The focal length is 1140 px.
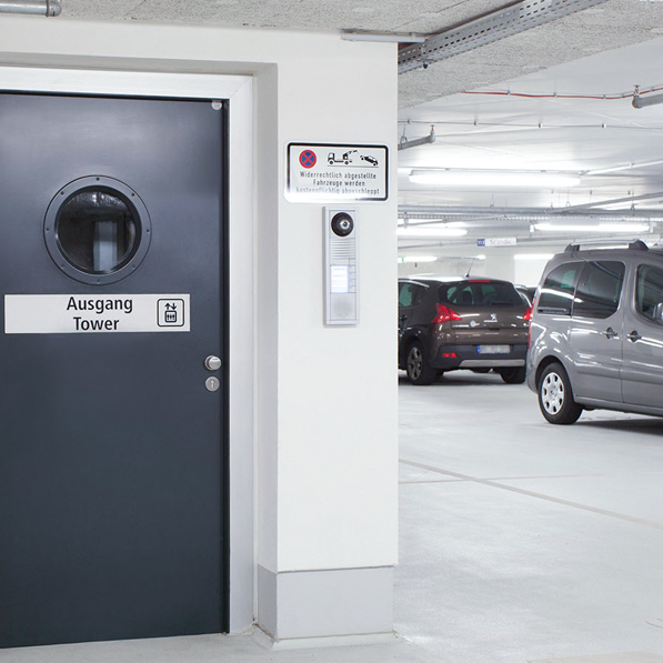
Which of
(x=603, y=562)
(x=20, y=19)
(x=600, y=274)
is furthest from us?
(x=600, y=274)

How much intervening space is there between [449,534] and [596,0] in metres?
3.31

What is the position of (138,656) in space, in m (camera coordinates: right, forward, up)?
(-0.68, 4.04, -1.15)

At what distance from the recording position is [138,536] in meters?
4.26

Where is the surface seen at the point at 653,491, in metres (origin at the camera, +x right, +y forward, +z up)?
(2.11, 7.47, -1.05)

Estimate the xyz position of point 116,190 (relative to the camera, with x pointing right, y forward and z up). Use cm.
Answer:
(-79, 421, 52)

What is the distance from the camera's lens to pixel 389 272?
4.26 m

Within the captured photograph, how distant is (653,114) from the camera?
1136 cm

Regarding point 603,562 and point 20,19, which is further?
point 603,562

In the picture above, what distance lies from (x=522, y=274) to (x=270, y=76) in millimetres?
42619

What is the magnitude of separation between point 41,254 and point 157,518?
3.48 ft

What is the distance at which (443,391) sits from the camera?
15.0 metres

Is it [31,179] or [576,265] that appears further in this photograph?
[576,265]

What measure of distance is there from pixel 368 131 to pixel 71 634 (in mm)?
2147

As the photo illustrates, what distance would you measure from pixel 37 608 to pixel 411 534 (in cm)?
247

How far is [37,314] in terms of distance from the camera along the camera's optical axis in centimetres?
415

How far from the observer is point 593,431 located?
10.9m

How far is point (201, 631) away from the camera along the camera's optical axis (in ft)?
14.2

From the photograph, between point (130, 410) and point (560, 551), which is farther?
point (560, 551)

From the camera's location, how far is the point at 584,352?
35.4 ft

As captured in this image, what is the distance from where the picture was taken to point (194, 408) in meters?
4.31

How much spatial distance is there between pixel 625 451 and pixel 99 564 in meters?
6.17

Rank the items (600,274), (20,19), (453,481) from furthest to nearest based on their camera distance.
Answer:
(600,274), (453,481), (20,19)
